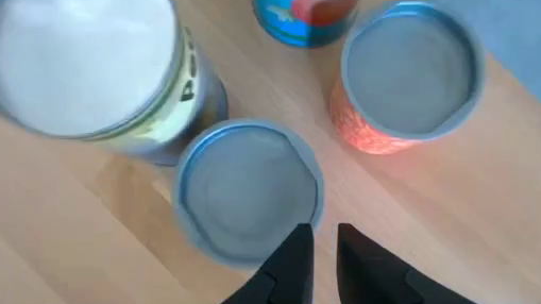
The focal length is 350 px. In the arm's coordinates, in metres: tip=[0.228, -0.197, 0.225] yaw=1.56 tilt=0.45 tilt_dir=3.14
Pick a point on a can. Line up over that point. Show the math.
Can: at (409, 82)
Where the gripper would land: (307, 223)
Offset right in the image ≈ 0.038 m
Offset up in the image ≈ 0.065 m
Image right, in the arm's axes = (cos(yaw), sin(yaw)) = (cos(1.56), sin(1.56)) = (0.011, 1.000)
Image up, in the arm's axes = (-sin(yaw), cos(yaw)) = (-1.000, 0.011)
Move = offset right × image right + offset up × image up = 0.038 × (0.011, 1.000) + 0.065 × (-1.000, 0.011) = (-0.065, 0.039) m
Target = tip + move = (0.228, -0.197) + (-0.065, 0.039) = (0.163, -0.158) m
Distance to move = √((-0.065)² + 0.039²) = 0.076 m
Already lined up (within 0.02 m)? 0.076 ≥ 0.02, so no
